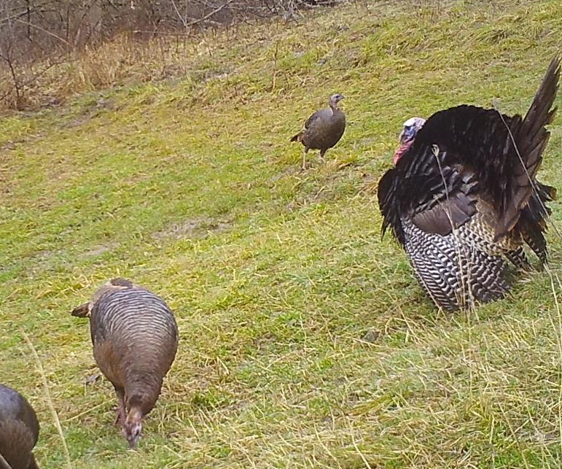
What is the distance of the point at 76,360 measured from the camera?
568cm

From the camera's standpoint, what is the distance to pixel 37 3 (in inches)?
725

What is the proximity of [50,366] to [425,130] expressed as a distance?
2864 mm

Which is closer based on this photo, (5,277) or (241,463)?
(241,463)

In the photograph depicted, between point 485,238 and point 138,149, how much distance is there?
800 cm

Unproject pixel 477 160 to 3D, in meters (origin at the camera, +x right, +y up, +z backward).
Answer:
(1.09, 0.41, -4.83)

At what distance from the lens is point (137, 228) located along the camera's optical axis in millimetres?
9073

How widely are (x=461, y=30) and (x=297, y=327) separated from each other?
371 inches

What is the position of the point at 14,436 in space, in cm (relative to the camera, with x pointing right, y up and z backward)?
(-105, -80, -338)

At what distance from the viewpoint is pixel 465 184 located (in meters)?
4.82

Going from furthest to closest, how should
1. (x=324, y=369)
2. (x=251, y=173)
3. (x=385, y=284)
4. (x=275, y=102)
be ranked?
1. (x=275, y=102)
2. (x=251, y=173)
3. (x=385, y=284)
4. (x=324, y=369)

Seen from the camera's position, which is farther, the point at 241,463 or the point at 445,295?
the point at 445,295

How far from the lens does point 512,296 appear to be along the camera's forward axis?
4554 mm

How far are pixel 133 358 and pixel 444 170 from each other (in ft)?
6.59

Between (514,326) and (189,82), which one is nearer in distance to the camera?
(514,326)

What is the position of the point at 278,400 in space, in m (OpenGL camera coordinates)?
(-0.01, -0.80, -4.18)

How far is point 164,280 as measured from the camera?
23.0 ft

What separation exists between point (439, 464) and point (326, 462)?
0.46 metres

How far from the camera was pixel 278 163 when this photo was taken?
10202mm

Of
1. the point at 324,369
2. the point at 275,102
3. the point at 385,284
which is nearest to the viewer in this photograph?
the point at 324,369

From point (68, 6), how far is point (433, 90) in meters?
9.26

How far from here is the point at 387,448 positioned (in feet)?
10.7

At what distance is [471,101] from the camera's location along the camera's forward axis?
10.7m
